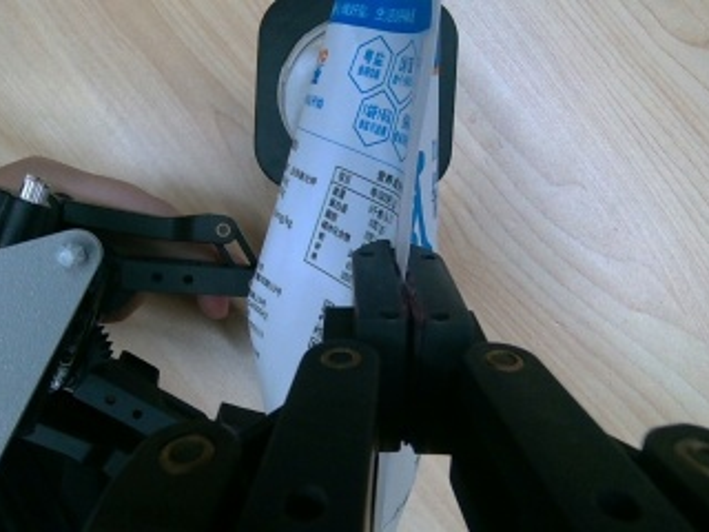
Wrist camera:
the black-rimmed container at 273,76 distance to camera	0.176 metres
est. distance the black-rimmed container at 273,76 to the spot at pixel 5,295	0.114 metres
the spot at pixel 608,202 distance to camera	0.257 metres
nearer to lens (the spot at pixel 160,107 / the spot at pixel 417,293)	the spot at pixel 417,293
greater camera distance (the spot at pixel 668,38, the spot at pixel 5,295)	the spot at pixel 668,38
